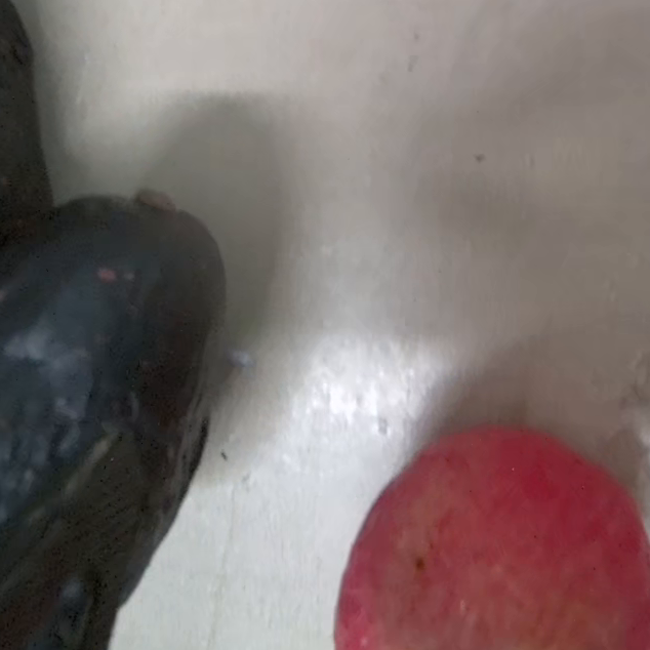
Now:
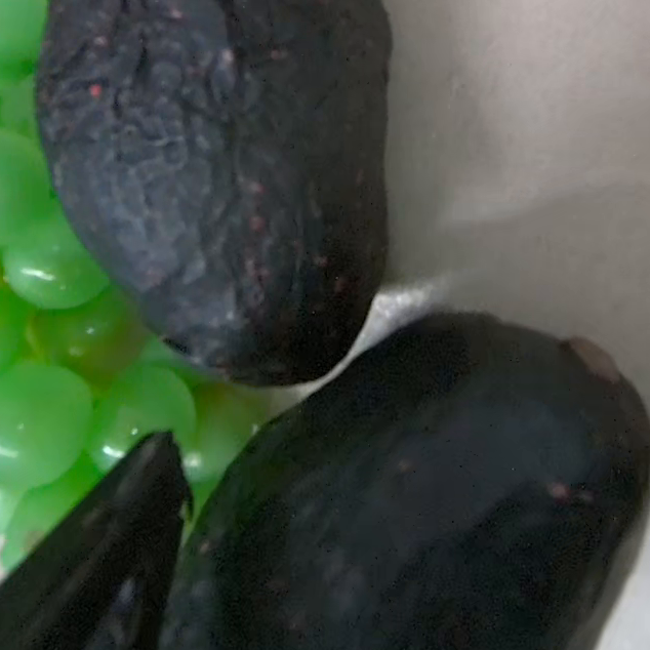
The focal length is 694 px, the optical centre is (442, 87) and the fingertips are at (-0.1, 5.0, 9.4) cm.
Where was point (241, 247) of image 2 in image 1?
out of view
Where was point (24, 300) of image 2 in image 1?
out of view
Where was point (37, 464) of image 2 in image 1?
out of view
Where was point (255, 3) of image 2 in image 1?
out of view
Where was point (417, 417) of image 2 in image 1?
[16, 263]
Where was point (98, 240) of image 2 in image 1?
out of view
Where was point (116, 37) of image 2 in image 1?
out of view
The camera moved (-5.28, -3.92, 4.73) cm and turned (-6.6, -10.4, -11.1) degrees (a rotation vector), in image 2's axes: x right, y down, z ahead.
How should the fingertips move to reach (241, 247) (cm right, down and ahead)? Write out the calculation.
Match in image 1: out of view, so can't triangulate
Depth by eye ≈ 10.2 cm
Right of the camera ≈ -3.0 cm
Down from the camera ≈ 2.2 cm
From the fingertips = (right, down, depth) − fingertips = (-3.0, 2.2, 10.2) − (-0.1, 5.0, 9.4) = (-2.9, -2.8, 0.8) cm
If I closed now, would that point be between the fingertips? no
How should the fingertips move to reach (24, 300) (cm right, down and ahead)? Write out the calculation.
Match in image 1: out of view, so can't triangulate
Depth by eye ≈ 12.2 cm
Right of the camera ≈ -7.4 cm
Down from the camera ≈ 3.5 cm
From the fingertips = (right, down, depth) − fingertips = (-7.4, 3.5, 12.2) − (-0.1, 5.0, 9.4) = (-7.3, -1.5, 2.8) cm
If I closed now, would that point be between the fingertips? no
